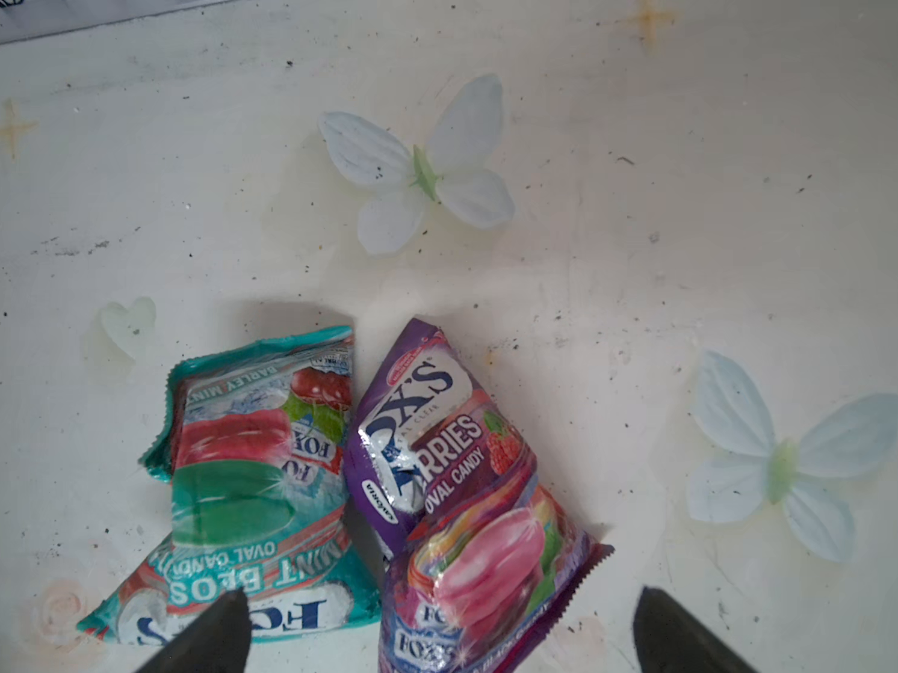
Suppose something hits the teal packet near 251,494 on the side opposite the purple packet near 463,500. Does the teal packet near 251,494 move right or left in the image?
right
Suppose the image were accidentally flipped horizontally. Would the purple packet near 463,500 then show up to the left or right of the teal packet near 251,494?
left
